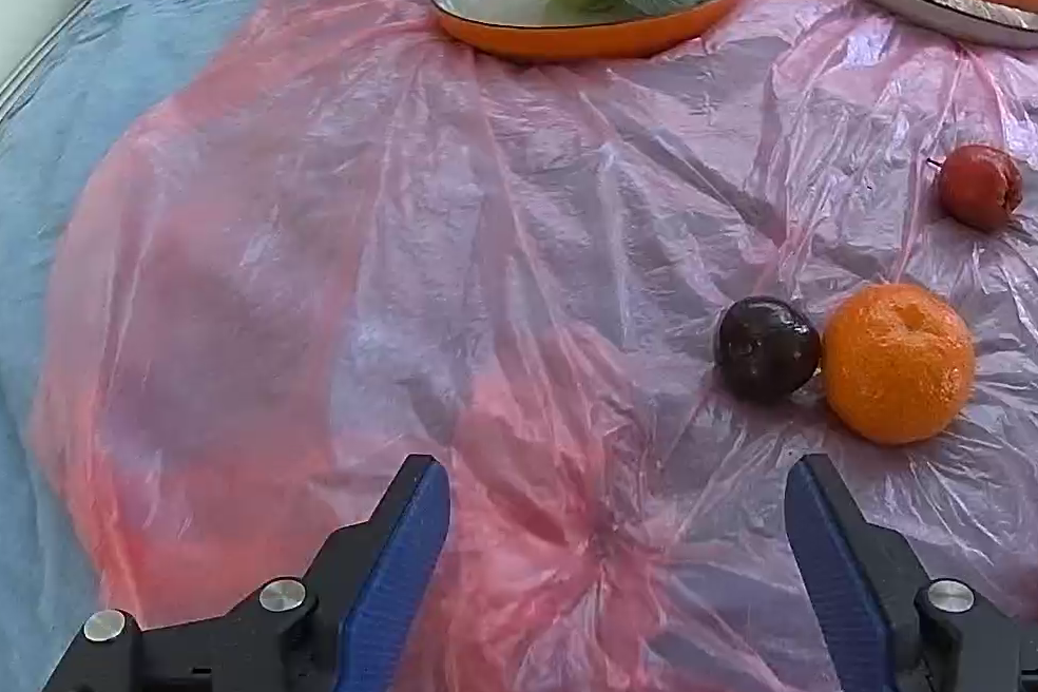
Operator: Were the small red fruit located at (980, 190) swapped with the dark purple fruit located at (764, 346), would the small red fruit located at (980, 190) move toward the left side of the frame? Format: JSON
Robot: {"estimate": "yes"}
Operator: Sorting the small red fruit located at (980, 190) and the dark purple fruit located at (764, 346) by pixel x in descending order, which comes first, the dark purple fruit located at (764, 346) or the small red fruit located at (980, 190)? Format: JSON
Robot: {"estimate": "the small red fruit"}
